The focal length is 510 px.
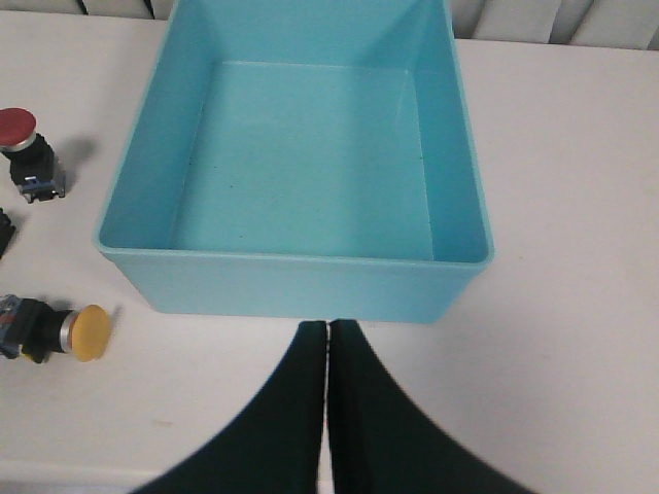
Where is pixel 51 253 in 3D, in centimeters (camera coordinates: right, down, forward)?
(-21.9, 1.5, 40.8)

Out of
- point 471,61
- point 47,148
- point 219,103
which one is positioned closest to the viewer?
point 47,148

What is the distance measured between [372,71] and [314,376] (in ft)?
1.608

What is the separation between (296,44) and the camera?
51.4cm

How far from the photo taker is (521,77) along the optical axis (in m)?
0.545

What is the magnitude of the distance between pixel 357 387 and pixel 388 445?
0.66 inches

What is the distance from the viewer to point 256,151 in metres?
0.469

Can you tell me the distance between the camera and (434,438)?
6.9 centimetres

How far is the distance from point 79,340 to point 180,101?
0.211m

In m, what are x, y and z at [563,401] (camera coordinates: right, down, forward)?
(0.167, 0.118, 0.360)

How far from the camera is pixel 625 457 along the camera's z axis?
1.123 feet

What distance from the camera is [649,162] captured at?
0.489 m

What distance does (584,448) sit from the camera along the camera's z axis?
34.4 centimetres

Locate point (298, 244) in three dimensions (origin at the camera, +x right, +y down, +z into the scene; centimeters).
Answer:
(-2.3, 0.8, 41.3)

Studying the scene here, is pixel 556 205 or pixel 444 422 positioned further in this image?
pixel 556 205

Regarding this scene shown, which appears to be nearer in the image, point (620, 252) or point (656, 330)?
point (656, 330)

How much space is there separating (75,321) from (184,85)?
0.220m

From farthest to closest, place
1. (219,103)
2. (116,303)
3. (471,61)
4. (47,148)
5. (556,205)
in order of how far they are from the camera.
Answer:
(471,61), (219,103), (556,205), (47,148), (116,303)

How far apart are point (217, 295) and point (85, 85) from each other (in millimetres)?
301

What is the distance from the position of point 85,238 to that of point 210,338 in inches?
5.52

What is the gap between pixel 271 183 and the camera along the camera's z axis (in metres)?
0.448

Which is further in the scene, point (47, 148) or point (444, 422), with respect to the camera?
point (47, 148)

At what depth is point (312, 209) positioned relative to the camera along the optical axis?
17.05 inches
